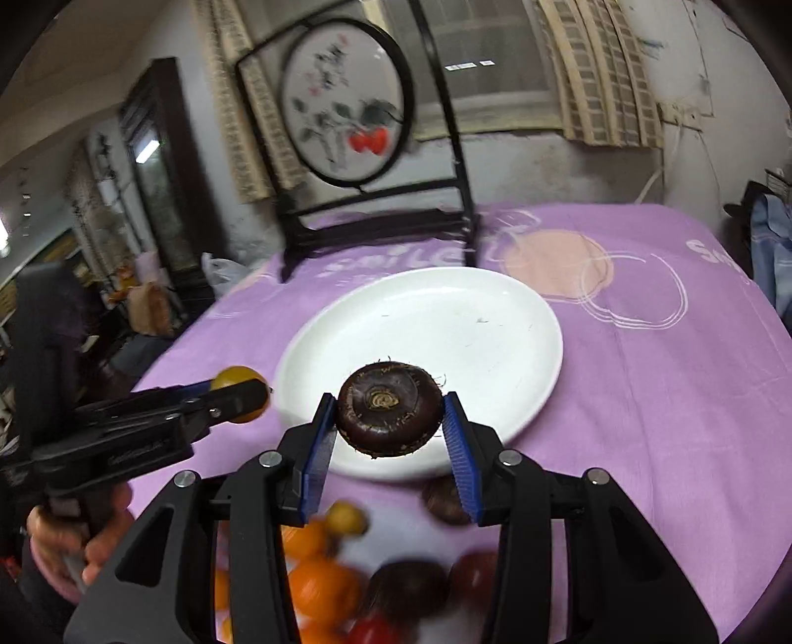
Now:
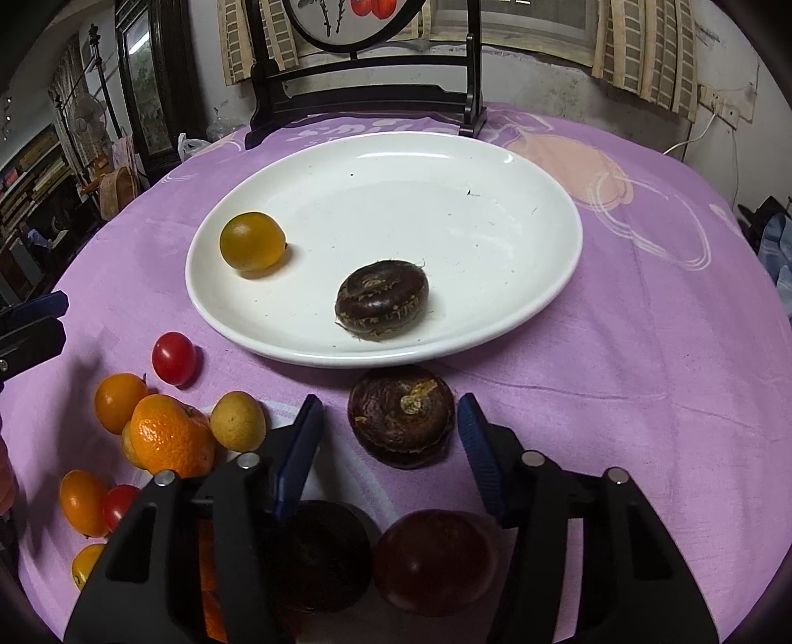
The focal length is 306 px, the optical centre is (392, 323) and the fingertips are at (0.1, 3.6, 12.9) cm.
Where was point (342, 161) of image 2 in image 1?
[376, 304]
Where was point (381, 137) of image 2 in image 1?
[404, 277]
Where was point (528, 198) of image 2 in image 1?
[524, 318]
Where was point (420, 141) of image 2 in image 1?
[435, 276]
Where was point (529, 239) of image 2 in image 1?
[528, 354]
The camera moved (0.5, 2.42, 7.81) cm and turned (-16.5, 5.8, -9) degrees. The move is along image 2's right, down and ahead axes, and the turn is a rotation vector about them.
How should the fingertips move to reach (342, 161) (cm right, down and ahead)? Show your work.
Match in image 1: (376, 304)
Lens distortion: too large to triangulate
Estimated depth ≈ 25.8 cm
Right of the camera ≈ -4.7 cm
Down from the camera ≈ -15.4 cm
Offset = (right, down, depth) - fingertips = (-4.7, -15.4, 25.8) - (0.1, 3.6, 12.9) = (-4.8, -19.0, 12.9) cm
Between the fingers? no
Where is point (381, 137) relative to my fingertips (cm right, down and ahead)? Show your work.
Match in image 1: (404, 277)
Lens distortion: too large to triangulate
Estimated depth ≈ 25.5 cm
Right of the camera ≈ -1.0 cm
Down from the camera ≈ -17.9 cm
Offset = (right, down, depth) - fingertips = (-1.0, -17.9, 25.5) - (0.1, 3.6, 12.9) = (-1.1, -21.5, 12.6) cm
Between the fingers? no
